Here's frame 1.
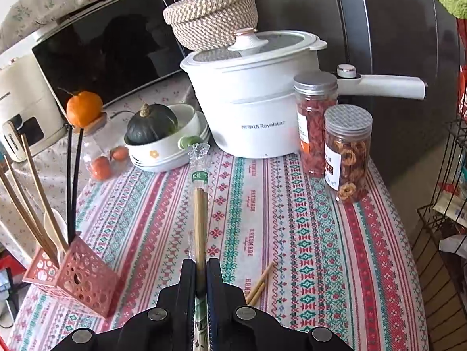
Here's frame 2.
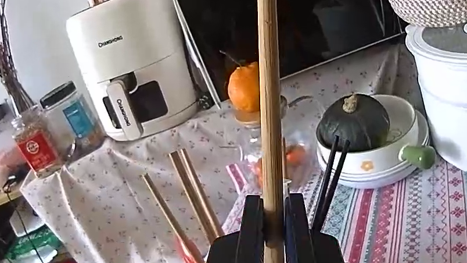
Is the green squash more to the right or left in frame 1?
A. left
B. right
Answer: A
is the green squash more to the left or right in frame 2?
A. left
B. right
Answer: B
